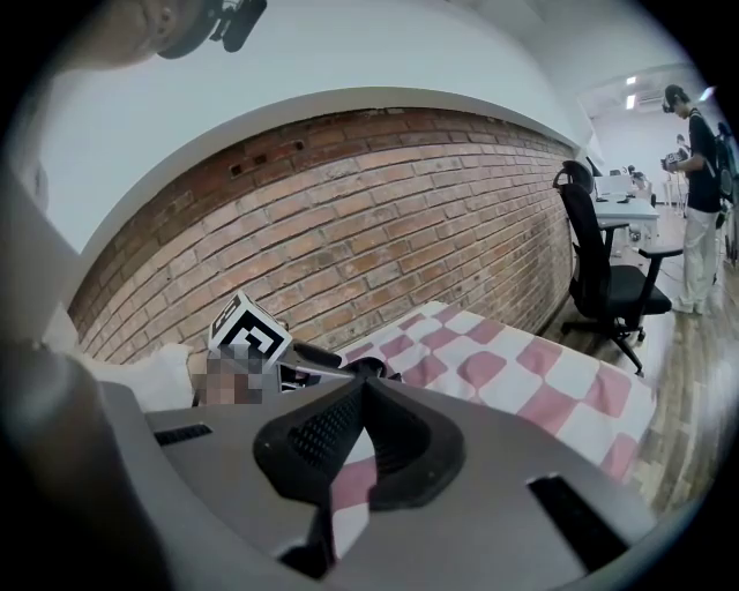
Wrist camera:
Say the depth of the surface at 288,237. Use millimetres. Leave out the unit.
Answer: 445
Can you tell if the cloth located at 508,371 is closer to the camera than the wall located at 381,221?
Answer: yes
What is the depth value of the surface at 280,152 (millimetres)? Leave out the unit.
Answer: 390
Not the pixel distance, the real one: how far is the cloth located at 508,371 from the wall located at 381,221 (millimetres)? Leave out the unit.
Answer: 488
how far away is the surface at 266,241 from the camera in this shot
Use millimetres. Leave out the unit.
Answer: 430
For my depth test, please say which of the surface at 397,372 and the surface at 350,215 is the farther object.
Answer: surface at 350,215
Tell me the distance from the viewpoint to the surface at 323,184. Use millimetres. Leave out the unit.
Answer: 445
Checking: how far is the surface at 278,216 from my camera right now (millimetres)? Leave out the unit.
Answer: 428
